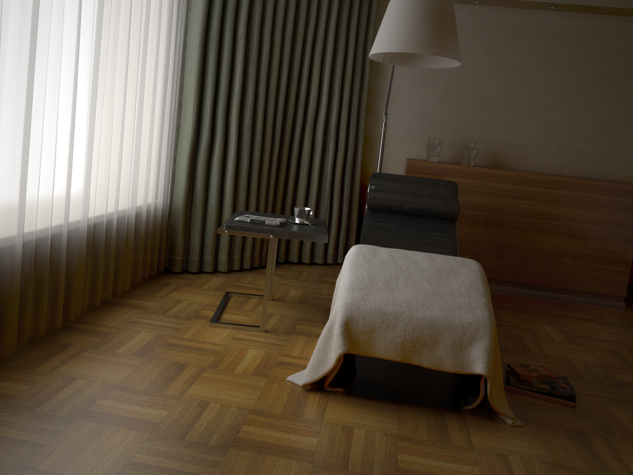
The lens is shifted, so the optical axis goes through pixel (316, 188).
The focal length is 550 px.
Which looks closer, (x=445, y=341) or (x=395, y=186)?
(x=445, y=341)

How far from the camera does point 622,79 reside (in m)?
4.25

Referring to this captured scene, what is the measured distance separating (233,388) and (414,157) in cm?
286

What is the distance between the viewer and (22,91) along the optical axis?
1992 mm

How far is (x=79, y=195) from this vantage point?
8.00 feet

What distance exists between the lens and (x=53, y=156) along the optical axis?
2227 millimetres

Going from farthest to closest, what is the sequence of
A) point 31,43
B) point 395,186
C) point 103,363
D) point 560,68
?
point 560,68
point 395,186
point 103,363
point 31,43

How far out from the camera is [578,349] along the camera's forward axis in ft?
9.77

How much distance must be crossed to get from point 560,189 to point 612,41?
1296 millimetres

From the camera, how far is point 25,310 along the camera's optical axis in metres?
2.19

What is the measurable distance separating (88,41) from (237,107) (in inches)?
51.9

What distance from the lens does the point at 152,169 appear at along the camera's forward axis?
320 cm

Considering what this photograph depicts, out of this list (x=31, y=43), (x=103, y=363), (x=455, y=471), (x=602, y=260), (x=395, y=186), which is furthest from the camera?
(x=602, y=260)

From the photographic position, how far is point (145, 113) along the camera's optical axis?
3.06 metres

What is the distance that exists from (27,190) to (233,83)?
172 cm

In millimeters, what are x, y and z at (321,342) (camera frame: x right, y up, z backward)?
(18, -607, -2154)

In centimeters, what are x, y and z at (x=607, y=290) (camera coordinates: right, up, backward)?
(212, -74, -396)

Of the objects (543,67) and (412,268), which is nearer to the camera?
(412,268)

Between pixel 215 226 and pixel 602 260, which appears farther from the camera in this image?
pixel 602 260

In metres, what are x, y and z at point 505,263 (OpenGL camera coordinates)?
(1.41, -0.56, -4.05)

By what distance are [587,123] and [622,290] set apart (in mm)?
1304

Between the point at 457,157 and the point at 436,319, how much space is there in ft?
8.54

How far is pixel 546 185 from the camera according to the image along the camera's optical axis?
397 cm
